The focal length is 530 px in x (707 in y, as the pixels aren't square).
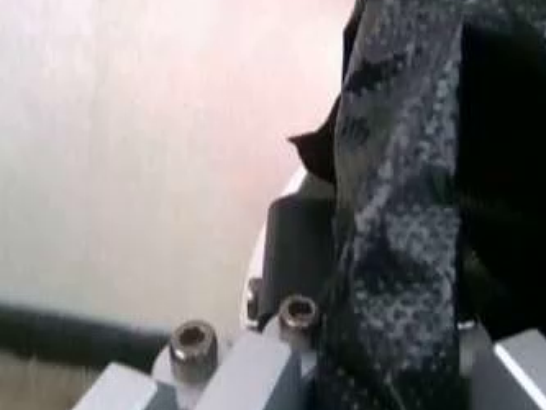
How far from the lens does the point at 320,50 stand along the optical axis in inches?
15.78

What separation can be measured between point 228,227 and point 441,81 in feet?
1.304

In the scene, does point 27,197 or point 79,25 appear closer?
point 79,25

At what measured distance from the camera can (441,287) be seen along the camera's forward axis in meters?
0.083

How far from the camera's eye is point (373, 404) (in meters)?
0.082

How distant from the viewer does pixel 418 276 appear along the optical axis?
0.271 ft

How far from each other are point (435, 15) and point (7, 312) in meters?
0.514

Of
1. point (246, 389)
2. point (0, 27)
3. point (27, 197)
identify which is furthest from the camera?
point (27, 197)

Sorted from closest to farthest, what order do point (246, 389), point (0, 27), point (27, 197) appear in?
point (246, 389), point (0, 27), point (27, 197)

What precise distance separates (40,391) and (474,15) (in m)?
0.527

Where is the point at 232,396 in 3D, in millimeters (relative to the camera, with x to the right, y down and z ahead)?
(-5, 20, 74)

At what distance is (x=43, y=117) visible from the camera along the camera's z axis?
422mm

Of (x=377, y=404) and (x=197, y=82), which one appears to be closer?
(x=377, y=404)

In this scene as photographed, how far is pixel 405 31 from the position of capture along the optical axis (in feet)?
0.308

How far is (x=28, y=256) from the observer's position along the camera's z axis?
487mm

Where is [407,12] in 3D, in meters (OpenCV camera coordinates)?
(0.025, -0.026, 0.095)

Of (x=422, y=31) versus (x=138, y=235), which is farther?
(x=138, y=235)

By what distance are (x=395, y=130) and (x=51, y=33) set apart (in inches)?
14.27

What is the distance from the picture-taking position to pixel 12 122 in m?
0.423

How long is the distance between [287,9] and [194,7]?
0.221ft

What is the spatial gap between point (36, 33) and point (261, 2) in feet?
0.537

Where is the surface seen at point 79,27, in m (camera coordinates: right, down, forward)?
(-0.139, -0.096, 0.388)

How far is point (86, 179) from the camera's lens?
1.477ft
